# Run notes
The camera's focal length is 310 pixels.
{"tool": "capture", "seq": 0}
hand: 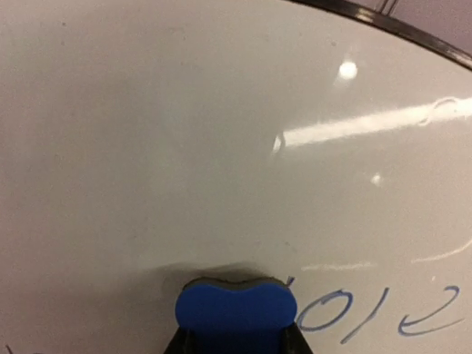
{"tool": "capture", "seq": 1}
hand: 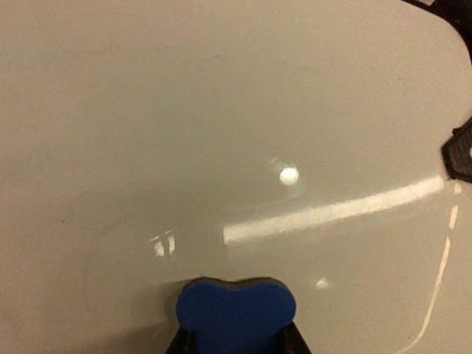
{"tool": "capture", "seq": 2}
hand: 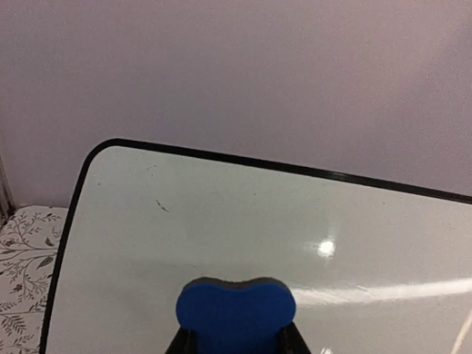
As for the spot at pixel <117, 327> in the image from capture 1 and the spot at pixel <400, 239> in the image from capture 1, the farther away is the spot at pixel <400, 239> in the image from capture 1.
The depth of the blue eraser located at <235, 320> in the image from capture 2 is 8.5 cm.
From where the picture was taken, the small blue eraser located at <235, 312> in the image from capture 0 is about 8.4 cm away.
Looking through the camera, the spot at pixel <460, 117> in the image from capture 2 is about 46.5 cm away.
